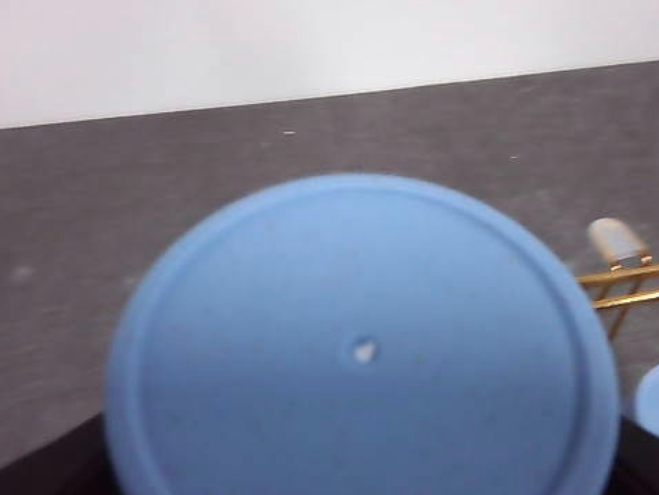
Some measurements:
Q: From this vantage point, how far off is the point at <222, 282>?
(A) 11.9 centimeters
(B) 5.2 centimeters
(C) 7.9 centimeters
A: (C)
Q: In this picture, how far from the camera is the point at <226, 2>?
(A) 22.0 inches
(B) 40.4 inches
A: (A)
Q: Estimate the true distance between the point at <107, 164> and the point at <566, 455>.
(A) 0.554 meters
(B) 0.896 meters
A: (A)
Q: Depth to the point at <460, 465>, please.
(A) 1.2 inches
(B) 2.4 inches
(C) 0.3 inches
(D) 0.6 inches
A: (B)
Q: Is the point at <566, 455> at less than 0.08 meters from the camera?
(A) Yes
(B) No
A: (A)
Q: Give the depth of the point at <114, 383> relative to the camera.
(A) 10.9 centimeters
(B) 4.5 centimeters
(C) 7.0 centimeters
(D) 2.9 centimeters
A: (C)
